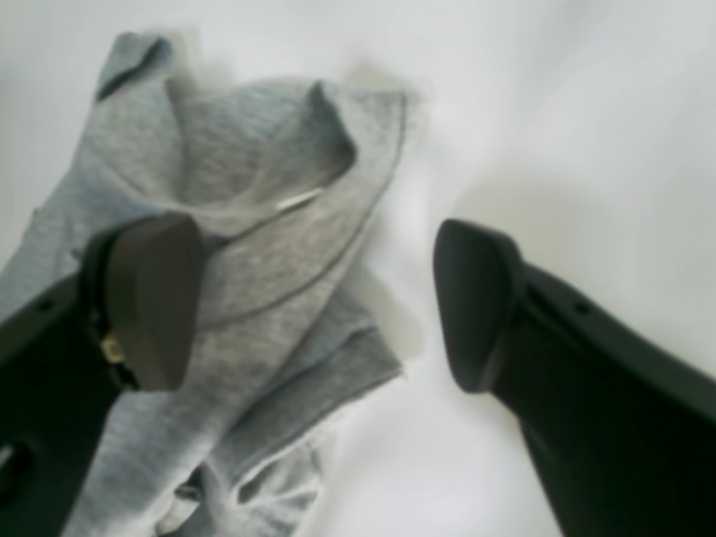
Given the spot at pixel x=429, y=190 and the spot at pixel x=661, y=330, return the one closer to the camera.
spot at pixel x=661, y=330
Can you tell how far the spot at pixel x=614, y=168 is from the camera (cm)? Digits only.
11.9
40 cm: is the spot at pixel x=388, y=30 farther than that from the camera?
no
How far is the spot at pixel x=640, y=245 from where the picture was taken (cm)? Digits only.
11.6
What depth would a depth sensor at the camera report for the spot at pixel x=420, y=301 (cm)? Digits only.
13.0
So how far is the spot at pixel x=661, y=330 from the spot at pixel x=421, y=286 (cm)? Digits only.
6.1
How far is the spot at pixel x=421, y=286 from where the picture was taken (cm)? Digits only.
13.1
